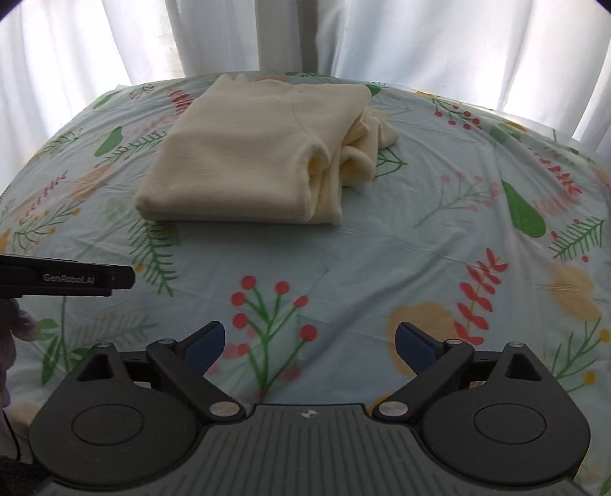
**Depth of pixel (346, 71) from the viewer? [centimetres] Number only.**
46.6

**Is pixel (298, 396) less than 21cm out from the lens? Return a boolean.**
true

**Measure pixel (298, 396) to pixel (159, 357), straight line. [centimetres] Number only.**
11.0

**Depth difference? pixel (163, 204) vs. pixel (159, 357). [centimetres] Number only.**
15.2

**What is the depth value of pixel (363, 272)? [centimetres] Number only.**
20.7

**How far is pixel (363, 272) from pixel (116, 359)? [centimetres] Number only.**
17.2

